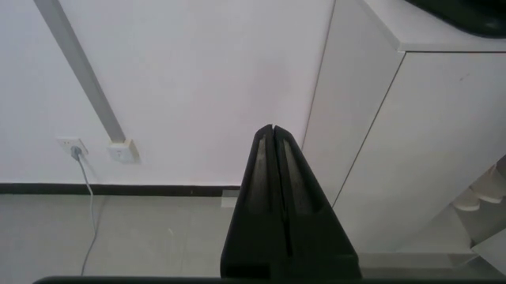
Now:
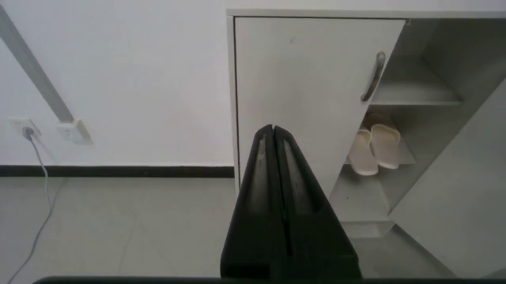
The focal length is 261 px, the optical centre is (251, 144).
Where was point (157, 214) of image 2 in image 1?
[209, 239]
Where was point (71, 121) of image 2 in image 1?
[123, 141]
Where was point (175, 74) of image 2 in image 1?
[245, 94]
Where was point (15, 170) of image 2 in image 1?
[57, 187]
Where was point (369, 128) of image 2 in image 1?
hidden
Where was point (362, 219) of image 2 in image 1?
[441, 252]
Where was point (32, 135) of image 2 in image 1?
[80, 154]
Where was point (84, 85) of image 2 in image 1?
[144, 105]
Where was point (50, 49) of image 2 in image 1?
[114, 68]
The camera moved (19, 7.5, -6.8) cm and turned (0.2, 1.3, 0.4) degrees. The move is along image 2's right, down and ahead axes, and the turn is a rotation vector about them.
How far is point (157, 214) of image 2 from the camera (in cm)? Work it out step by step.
In image 1: (209, 239)
Lens distortion: small
Without the rotation = (209, 239) rotated by (-0.2, -1.3, -0.4) degrees = (204, 241)
Disparity in x = 204 - 157 = 47 px
Pixels from centre = 204 - 251 = -47 px
Depth = (focal length × move right - pixels from centre × move ahead) / disparity = (261 × 19 - (-47) × (-6.8)) / 47 = (4959 - 319.6) / 47 = 4639.4 / 47 = 98.7 cm
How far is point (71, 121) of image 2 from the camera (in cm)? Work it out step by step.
In image 1: (123, 141)
Lens distortion: small
Without the rotation = (123, 141) rotated by (-0.2, -1.3, -0.4) degrees = (116, 143)
Disparity in x = 116 - 71 = 45 px
Pixels from centre = 116 - 251 = -135 px
Depth = (focal length × move right - pixels from centre × move ahead) / disparity = (261 × 19 - (-135) × (-6.8)) / 45 = (4959 - 918) / 45 = 4041 / 45 = 89.8 cm
